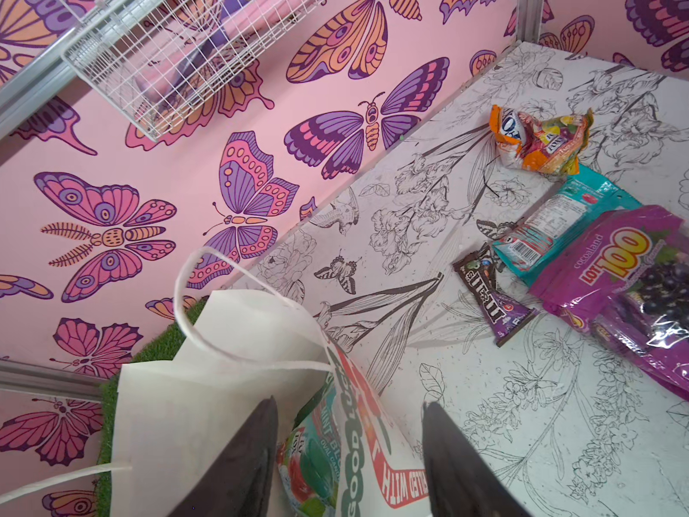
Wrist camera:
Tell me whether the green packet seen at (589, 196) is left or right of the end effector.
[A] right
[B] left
A
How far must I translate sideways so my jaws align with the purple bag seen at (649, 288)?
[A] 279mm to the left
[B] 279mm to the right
B
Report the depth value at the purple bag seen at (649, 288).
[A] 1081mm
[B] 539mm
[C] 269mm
C
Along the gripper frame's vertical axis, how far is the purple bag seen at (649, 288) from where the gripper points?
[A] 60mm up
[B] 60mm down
B
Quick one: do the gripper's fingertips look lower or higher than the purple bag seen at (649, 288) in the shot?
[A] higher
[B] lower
B
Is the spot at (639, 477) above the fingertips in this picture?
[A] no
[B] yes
A
